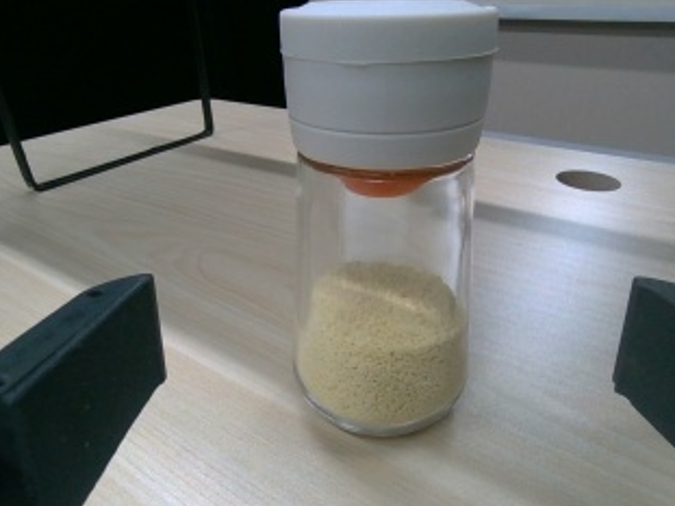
Pixel (511, 90) farther than pixel (578, 376) by?
a) 2163 mm
b) 1283 mm
b)
How much farther off is pixel (113, 209) than pixel (281, 309)?
a) 52 mm
b) 108 mm
b)
Is the camera closer to pixel (639, 298) than to the jar located at (385, 213)?
a) No
b) Yes
b)
How far does pixel (430, 320) lie from the point of view of this shot?
a) 646 mm
b) 304 mm
c) 143 mm
d) 1372 mm
c)
How far does pixel (150, 124) lie from the point of view of this shot?
a) 4030 mm
b) 543 mm
c) 1059 mm
d) 2066 mm
b)
